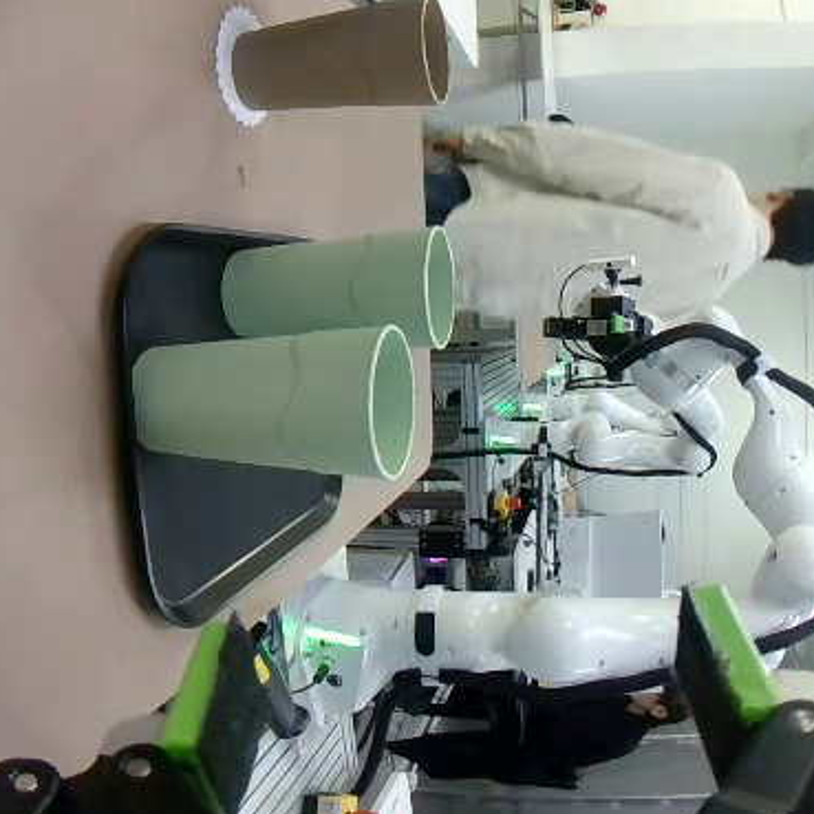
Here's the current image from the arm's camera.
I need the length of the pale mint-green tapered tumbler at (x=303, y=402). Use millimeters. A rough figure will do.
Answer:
168
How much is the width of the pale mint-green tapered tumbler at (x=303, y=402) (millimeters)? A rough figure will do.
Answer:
71
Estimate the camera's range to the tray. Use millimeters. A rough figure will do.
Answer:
533
